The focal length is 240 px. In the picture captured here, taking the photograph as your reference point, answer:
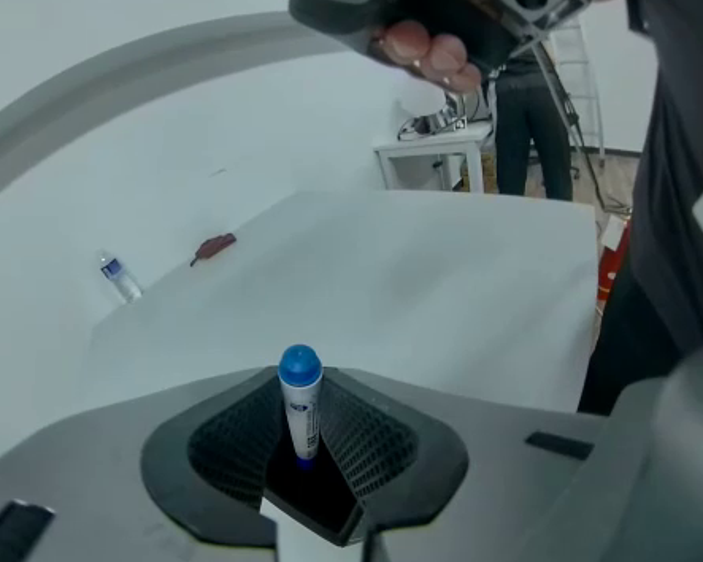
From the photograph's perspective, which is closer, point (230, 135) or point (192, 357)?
point (192, 357)

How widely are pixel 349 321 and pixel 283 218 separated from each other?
504mm

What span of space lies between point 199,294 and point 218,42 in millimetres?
851

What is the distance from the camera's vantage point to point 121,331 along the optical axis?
0.443 m

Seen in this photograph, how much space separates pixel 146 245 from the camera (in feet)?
1.872

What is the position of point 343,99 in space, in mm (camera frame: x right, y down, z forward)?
(1, -843, 947)

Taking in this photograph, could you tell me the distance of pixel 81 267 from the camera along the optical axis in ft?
1.418

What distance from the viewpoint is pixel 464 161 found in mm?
1875

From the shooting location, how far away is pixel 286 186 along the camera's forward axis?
88.1 centimetres

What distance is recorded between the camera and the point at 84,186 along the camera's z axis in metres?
0.379

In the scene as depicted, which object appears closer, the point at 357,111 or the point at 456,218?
the point at 456,218

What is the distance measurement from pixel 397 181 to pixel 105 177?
1374mm

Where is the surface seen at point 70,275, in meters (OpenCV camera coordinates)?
(-0.818, 0.010, 0.410)

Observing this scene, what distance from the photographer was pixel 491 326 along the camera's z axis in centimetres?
25.1

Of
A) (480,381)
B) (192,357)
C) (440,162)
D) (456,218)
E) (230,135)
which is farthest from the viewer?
(440,162)

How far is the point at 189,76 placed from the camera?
482 millimetres

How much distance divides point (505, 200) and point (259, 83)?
866 mm
